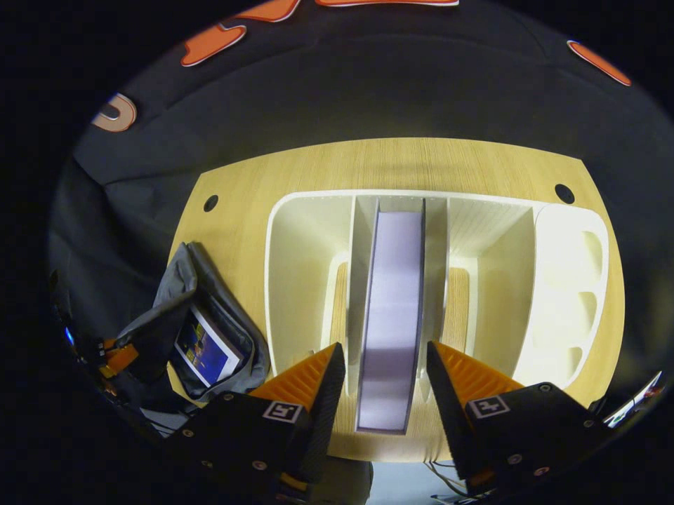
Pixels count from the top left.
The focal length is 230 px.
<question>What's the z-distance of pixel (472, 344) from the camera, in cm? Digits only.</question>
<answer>25.4</answer>
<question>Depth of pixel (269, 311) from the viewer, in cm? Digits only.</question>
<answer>21.6</answer>
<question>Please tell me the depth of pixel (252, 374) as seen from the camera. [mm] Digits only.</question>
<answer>333</answer>
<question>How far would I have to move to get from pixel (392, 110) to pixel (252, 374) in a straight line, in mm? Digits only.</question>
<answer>584</answer>
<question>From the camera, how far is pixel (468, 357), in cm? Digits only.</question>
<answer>9.8</answer>
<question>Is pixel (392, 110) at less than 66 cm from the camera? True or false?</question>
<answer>true</answer>
